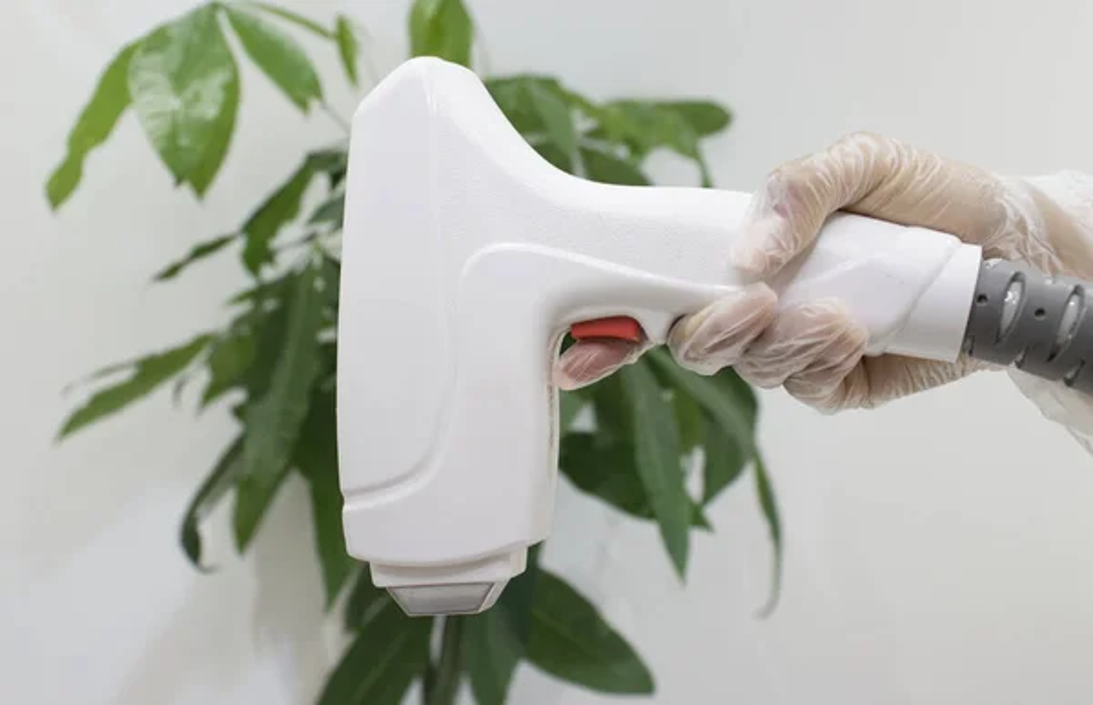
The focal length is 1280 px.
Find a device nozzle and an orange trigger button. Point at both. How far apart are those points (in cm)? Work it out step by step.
Device nozzle: pixel (447, 598), depth: about 47.8 cm
Orange trigger button: pixel (609, 328), depth: about 47.5 cm
Gap in the image plane: about 11.7 cm
Depth gap = 47.8 - 47.5 = 0.3 cm
Distance = sqrt(gap in the image plane^2 + depth gap^2) = sqrt(11.7^2 + 0.3^2) = 11.7 cm
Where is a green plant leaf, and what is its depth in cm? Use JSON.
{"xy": [279, 407], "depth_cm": 67.5}
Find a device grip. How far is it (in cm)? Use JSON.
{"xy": [829, 268], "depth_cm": 46.7}
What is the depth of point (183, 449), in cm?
86.6
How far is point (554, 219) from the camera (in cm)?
46.3
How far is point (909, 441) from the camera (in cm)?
89.6
